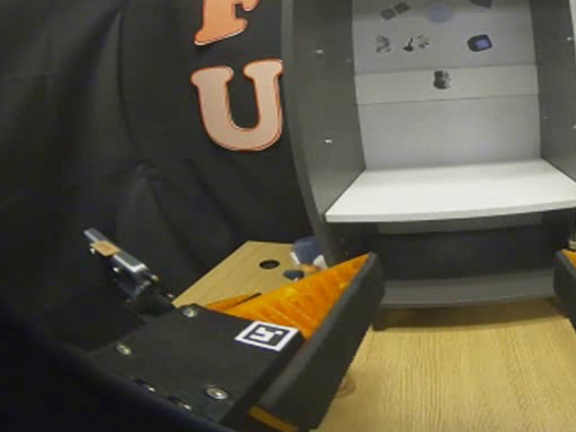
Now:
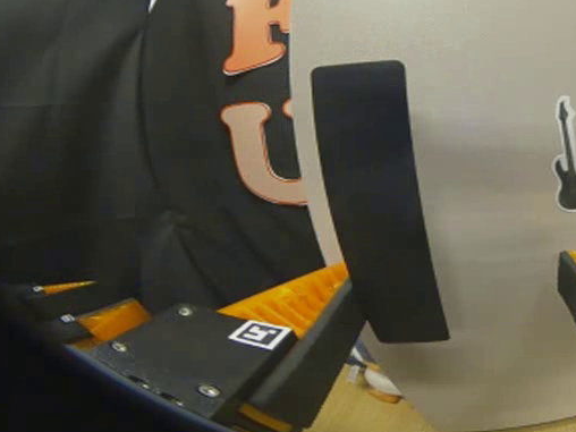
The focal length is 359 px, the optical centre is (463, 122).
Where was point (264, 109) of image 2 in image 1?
[228, 72]
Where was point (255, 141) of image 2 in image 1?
[219, 98]
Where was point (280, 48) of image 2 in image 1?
[243, 22]
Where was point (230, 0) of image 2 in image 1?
out of view
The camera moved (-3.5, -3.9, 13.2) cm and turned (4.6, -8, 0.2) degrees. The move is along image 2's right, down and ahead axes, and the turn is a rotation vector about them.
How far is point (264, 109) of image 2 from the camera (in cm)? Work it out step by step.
Match in image 1: (228, 72)
Lens distortion: too large to triangulate
Depth by eye ≈ 70.6 cm
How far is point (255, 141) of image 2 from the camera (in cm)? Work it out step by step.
Match in image 1: (219, 98)
Lens distortion: too large to triangulate
Depth by eye ≈ 70.9 cm
